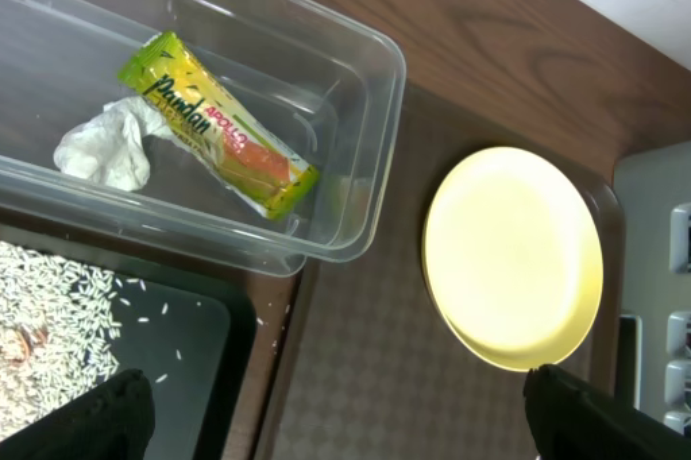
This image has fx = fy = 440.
to reach the white tissue the gripper should move how much each direction in its frame -> 13.4 cm to the left, 0.6 cm up and 16.9 cm forward from the fingertips.
What is the separation between the fingertips and the yellow plate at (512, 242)? -> 33.2 cm from the fingertips.
Is the tool tip left of the black tray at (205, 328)? (yes/no) -> No
